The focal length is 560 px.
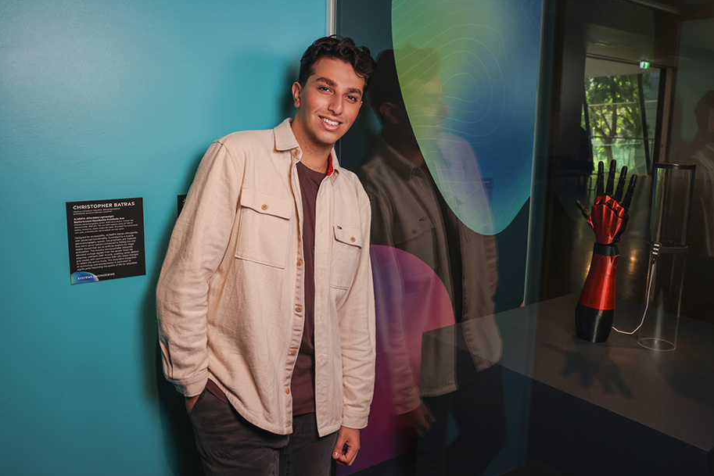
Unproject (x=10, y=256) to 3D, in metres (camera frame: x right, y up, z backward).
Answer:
(-0.98, -0.05, -1.61)

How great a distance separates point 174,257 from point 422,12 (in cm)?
129

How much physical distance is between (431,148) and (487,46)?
465 millimetres

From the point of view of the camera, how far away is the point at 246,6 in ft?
6.28

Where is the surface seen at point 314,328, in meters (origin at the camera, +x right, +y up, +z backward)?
(-0.13, -0.27, -1.70)

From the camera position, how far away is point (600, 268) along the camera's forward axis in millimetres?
1802

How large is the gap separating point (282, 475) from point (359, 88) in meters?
1.25

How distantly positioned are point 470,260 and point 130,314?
4.26 ft

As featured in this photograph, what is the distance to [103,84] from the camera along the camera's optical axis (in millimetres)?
1691

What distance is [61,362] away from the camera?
1726 millimetres

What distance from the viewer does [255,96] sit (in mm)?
1977

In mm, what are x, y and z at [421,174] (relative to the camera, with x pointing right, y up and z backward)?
(253, 247, -2192)

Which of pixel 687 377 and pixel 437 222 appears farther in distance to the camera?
pixel 437 222

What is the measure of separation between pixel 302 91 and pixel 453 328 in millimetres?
1059

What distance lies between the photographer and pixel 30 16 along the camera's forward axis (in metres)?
1.56

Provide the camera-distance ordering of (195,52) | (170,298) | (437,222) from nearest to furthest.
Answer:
(170,298) → (195,52) → (437,222)

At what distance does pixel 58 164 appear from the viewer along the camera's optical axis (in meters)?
1.65

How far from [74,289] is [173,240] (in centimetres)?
39

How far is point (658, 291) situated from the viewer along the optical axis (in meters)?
1.78

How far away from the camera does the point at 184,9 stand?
1792mm

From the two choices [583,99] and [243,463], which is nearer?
[243,463]

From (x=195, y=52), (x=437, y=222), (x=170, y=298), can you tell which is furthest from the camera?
(x=437, y=222)

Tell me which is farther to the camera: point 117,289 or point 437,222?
point 437,222
